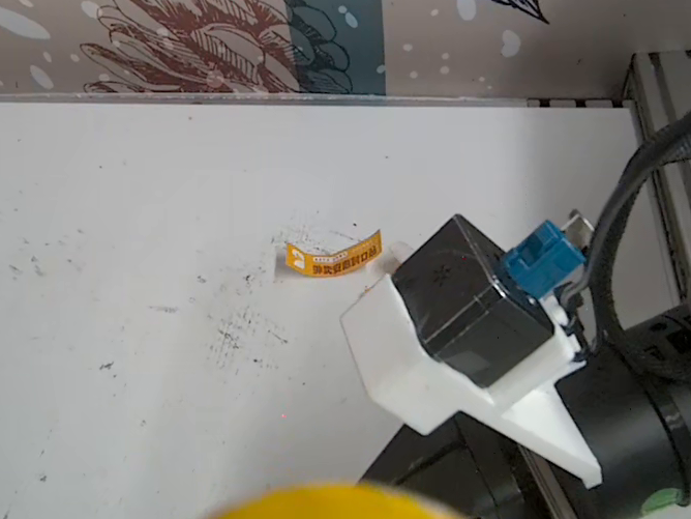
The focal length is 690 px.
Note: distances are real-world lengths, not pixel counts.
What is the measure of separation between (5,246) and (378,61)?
36.5 centimetres

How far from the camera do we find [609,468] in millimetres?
237

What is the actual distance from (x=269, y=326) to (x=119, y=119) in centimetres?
27.4

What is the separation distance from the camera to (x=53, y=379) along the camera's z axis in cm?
45.5

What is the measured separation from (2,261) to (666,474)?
0.48 m

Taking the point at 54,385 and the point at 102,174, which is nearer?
the point at 54,385

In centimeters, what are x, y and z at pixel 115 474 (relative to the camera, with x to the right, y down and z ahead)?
(-14.0, 12.1, 41.0)

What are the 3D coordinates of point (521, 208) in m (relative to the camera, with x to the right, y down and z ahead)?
(0.127, -0.035, 0.525)

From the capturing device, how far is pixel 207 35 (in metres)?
0.66

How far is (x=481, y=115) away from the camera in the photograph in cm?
59.5

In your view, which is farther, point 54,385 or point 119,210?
point 119,210

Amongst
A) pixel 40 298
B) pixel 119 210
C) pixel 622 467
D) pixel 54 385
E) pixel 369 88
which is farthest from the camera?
pixel 369 88

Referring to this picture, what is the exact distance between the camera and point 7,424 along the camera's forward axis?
436 mm

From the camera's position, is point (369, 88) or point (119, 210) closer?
point (119, 210)

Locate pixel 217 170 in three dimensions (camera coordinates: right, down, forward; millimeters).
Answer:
(-109, -70, 575)

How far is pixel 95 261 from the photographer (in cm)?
52.2

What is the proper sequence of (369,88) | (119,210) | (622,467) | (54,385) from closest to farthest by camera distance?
(622,467) → (54,385) → (119,210) → (369,88)

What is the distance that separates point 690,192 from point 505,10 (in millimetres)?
207

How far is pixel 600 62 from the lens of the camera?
0.64 meters

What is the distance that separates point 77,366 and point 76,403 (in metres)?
0.03

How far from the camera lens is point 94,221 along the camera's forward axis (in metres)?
0.55

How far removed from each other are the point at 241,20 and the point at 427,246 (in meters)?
0.51

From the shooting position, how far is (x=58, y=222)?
1.804 ft
